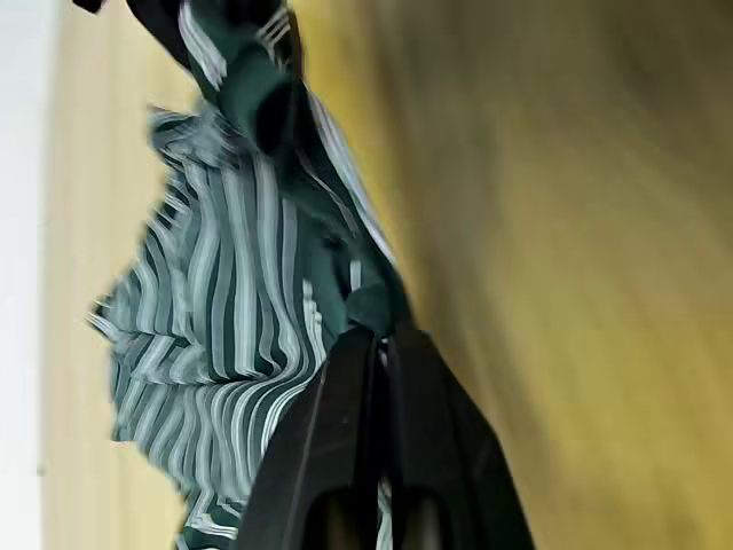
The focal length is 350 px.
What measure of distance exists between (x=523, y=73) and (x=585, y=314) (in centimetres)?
8.9

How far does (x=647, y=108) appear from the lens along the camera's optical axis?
103 mm

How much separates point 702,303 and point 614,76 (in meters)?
0.074

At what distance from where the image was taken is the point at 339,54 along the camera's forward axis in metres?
0.185

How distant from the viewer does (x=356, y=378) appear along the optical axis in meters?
0.069

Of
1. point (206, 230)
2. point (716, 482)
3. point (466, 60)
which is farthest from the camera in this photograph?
point (206, 230)

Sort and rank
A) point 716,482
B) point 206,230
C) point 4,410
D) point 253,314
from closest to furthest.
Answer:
1. point 716,482
2. point 253,314
3. point 206,230
4. point 4,410

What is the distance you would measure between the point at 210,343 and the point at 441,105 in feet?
0.598

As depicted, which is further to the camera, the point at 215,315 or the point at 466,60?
the point at 215,315

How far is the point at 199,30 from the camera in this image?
0.400ft

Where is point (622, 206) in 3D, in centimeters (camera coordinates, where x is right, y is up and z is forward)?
(7.6, 2.7, 10.5)

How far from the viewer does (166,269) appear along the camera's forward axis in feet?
0.876

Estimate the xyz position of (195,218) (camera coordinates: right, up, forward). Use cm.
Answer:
(-13.1, 5.9, 25.7)

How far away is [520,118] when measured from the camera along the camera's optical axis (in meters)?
0.125

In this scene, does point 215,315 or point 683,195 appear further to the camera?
point 215,315

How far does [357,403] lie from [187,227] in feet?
0.805

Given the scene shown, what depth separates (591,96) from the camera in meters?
0.112

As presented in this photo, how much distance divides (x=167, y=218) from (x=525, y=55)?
0.871 ft

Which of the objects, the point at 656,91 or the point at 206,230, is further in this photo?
the point at 206,230

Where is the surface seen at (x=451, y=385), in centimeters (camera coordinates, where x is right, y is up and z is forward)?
(1.6, -1.7, 6.8)

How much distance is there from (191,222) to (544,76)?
23.7 centimetres

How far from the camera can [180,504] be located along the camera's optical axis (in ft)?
0.864

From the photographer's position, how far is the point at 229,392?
0.629ft
